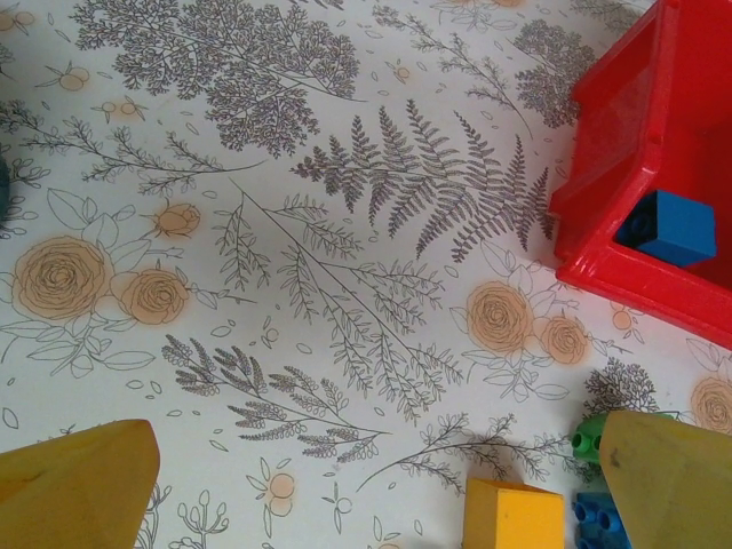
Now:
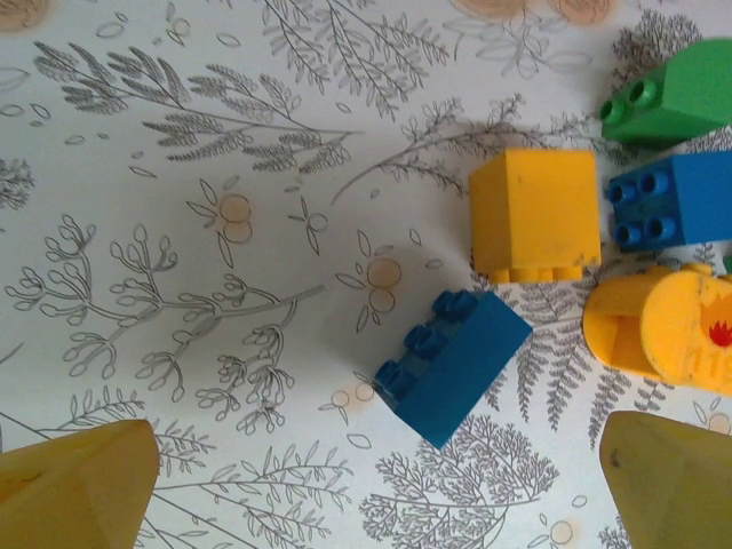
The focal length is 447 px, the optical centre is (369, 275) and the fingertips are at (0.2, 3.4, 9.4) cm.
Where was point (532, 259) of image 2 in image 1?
out of view
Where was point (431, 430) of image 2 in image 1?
out of view
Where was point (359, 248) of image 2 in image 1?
[373, 532]
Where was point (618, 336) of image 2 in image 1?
out of view
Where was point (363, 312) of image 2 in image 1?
out of view
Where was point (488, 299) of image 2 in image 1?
out of view
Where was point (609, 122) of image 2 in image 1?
[578, 450]
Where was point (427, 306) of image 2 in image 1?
out of view
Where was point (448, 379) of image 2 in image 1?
out of view
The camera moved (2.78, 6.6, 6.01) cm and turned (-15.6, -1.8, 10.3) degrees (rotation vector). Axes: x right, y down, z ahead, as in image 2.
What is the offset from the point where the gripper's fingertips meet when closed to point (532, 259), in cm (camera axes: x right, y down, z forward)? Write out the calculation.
Match in image 1: out of view, so can't triangulate
Depth: about 14.1 cm
Right of the camera = (x - centre x) * depth / focal length = (532 - 369) * 14.1 / 447 = 5.1 cm
Down from the camera = (y - centre y) * depth / focal length = (259 - 275) * 14.1 / 447 = -0.5 cm
From the fingertips = (right, down, depth) - fingertips = (5.1, -0.5, 14.1) - (0.2, 3.4, 9.4) = (4.9, -3.9, 4.7) cm
Between the fingers? no
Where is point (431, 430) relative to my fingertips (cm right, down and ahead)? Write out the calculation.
Match in image 1: out of view, so can't triangulate
Depth: about 13.3 cm
Right of the camera = (x - centre x) * depth / focal length = (431 - 369) * 13.3 / 447 = 1.8 cm
Down from the camera = (y - centre y) * depth / focal length = (430 - 275) * 13.3 / 447 = 4.6 cm
From the fingertips = (right, down, depth) - fingertips = (1.8, 4.6, 13.3) - (0.2, 3.4, 9.4) = (1.6, 1.2, 3.9) cm
Between the fingers? no
